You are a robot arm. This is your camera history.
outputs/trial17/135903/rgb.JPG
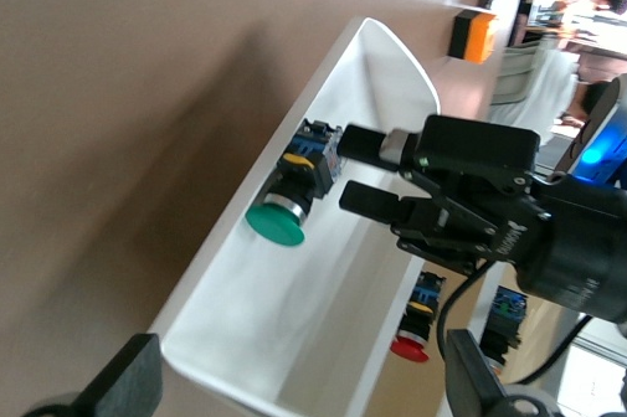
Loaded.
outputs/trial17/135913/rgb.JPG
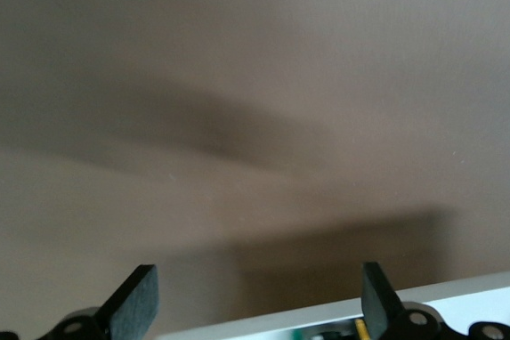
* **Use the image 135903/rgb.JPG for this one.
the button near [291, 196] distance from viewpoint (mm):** 292
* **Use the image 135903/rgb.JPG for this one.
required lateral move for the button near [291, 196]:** left
